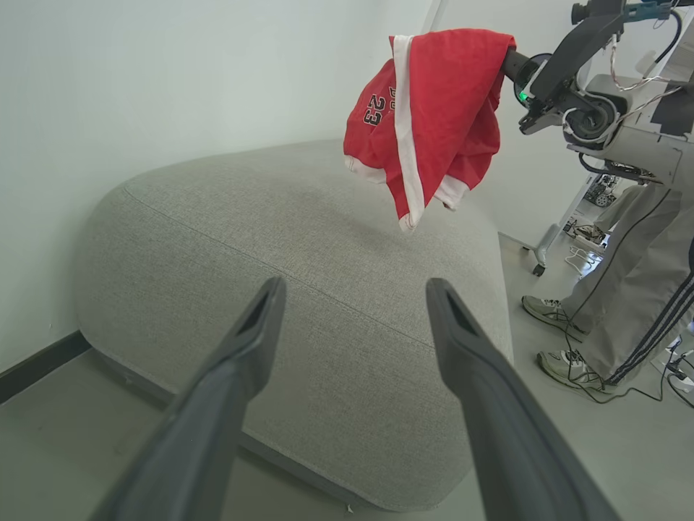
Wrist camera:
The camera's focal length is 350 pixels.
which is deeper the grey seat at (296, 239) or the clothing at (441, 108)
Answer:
The grey seat.
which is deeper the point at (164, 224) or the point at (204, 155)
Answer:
The point at (204, 155).
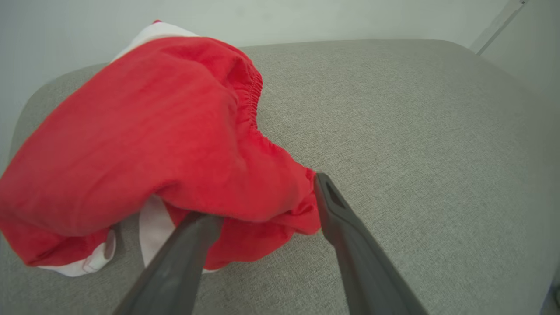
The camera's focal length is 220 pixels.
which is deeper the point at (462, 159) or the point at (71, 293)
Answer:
The point at (462, 159).
